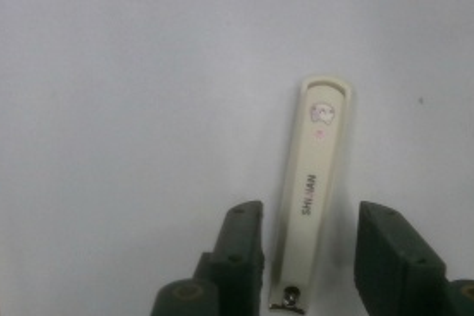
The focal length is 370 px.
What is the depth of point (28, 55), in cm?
11.9
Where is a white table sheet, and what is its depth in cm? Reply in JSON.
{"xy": [102, 129], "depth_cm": 11.8}
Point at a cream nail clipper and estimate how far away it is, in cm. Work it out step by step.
Pixel: (308, 193)
Edges: (285, 309), (329, 76)
Span in pixels = √((329 − 285)² + (309 − 76)²) = 237 px
Actual span ≈ 7.2 cm
Distance from the camera = focal length × actual span ÷ span in pixels = 370 × 7.2 ÷ 237 = 11.2 cm
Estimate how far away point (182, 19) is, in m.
0.119
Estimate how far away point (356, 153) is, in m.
0.117
